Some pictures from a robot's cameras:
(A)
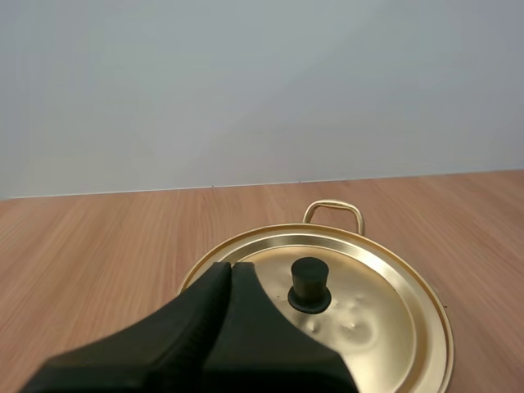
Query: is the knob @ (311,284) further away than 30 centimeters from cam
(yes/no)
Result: no
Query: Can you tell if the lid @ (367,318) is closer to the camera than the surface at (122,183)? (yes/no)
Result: yes
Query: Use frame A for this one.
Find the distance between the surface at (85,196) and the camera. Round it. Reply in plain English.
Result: 48 centimeters from the camera.
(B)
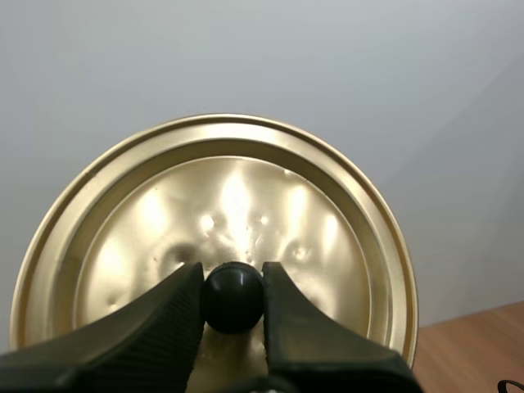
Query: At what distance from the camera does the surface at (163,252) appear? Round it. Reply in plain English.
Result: 15 centimeters or so.
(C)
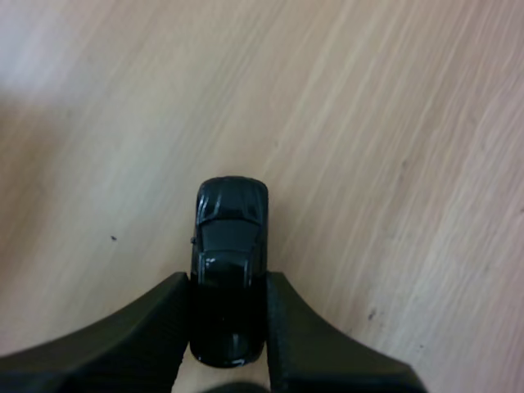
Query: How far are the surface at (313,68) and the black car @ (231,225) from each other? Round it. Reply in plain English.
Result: About 9 centimeters.
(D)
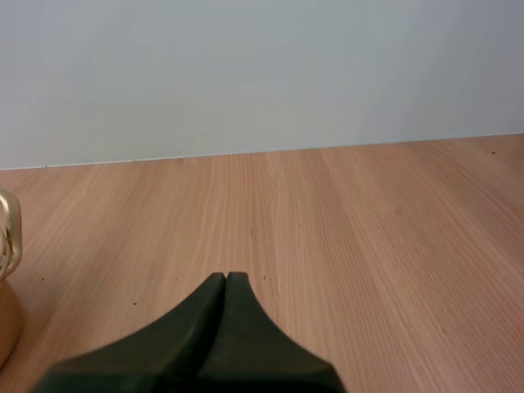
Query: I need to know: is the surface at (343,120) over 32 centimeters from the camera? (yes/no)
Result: yes
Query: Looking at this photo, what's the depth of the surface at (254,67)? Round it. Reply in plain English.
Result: Estimated at 42 centimeters.
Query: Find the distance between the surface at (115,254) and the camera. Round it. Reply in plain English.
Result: The depth is 32 centimeters.
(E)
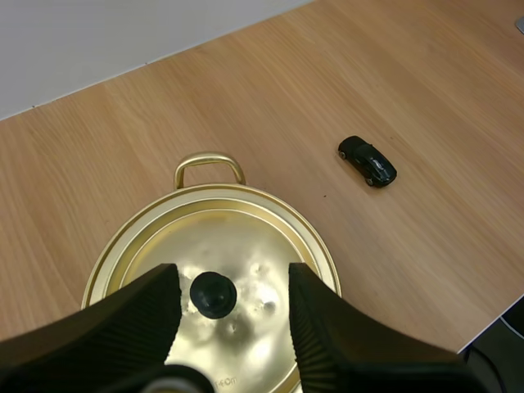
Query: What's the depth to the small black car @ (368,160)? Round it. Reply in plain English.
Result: About 32 centimeters from the camera.
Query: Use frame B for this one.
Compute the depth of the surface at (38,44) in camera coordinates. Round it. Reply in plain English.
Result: It's about 34 centimeters away.
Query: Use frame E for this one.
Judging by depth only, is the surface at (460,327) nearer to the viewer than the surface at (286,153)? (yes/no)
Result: yes
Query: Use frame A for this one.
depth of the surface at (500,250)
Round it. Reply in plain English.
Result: The camera is 36 centimeters from the surface at (500,250).
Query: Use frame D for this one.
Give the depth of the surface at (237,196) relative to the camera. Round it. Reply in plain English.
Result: I'd estimate 39 centimeters.
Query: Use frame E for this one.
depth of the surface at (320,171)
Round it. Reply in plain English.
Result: Maybe 34 centimeters.
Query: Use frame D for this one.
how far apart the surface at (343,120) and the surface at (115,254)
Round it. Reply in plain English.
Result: Roughly 35 centimeters in a straight line.
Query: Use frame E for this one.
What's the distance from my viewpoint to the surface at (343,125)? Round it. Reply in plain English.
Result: 37 centimeters.
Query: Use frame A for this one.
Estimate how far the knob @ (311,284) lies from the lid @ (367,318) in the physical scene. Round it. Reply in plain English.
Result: Straight line: 4 centimeters.
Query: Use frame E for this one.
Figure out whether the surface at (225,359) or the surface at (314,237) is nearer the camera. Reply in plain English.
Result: The surface at (225,359) is nearer the lens.
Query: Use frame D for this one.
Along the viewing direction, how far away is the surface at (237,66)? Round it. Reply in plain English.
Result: Close to 42 centimeters.
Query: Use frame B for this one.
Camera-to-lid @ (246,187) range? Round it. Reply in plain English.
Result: Roughly 17 centimeters from the viewpoint.
